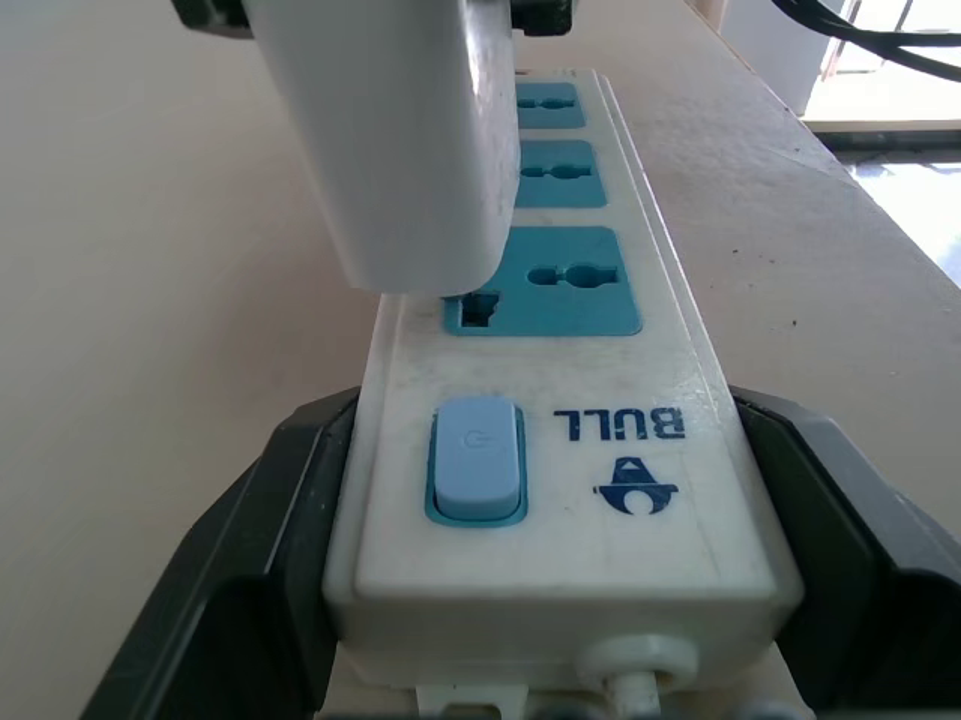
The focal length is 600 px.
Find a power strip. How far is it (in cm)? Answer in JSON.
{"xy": [646, 561], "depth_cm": 7.0}
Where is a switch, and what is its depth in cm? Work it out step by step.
Position in the image: (478, 473)
Edges: (433, 459), (520, 459)
Size in the image = 520 - 433 = 87 px
Actual size ≈ 1.1 cm
Depth = focal length · actual size / size in the image = 600 · 1.1 / 87 = 7.6 cm
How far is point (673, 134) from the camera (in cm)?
22.2
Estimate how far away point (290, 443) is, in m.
0.078
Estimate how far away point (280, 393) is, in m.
0.132
